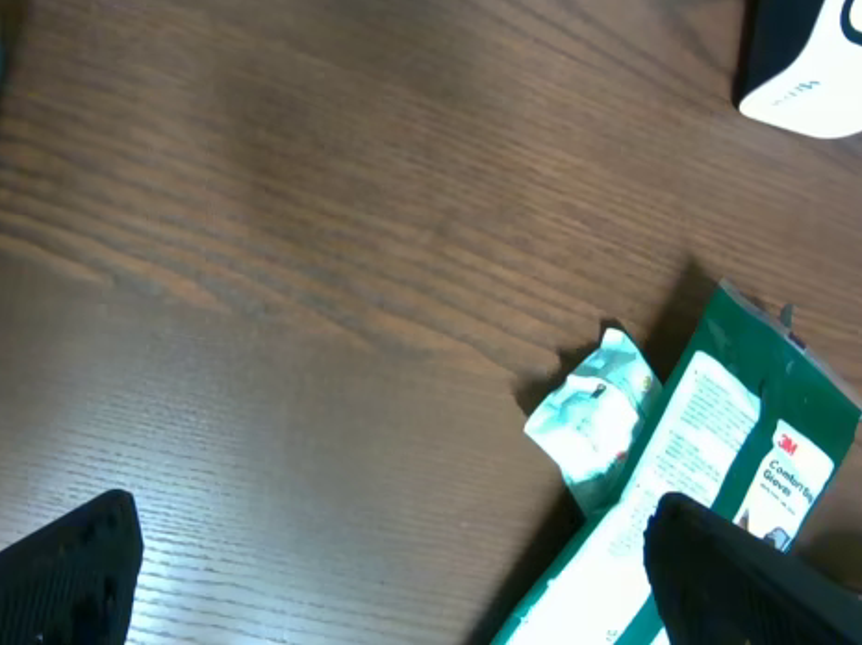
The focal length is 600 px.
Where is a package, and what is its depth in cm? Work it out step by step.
Pixel: (583, 425)
Endpoints: (562, 467), (650, 367)
Apparent span = sqrt((650 - 562)^2 + (467 - 367)^2) = 133 px
Real span ≈ 7.4 cm
Depth = focal length * real span / apparent span = 600 * 7.4 / 133 = 33.4 cm
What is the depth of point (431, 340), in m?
0.329
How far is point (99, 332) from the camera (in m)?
0.290
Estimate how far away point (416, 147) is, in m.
0.328
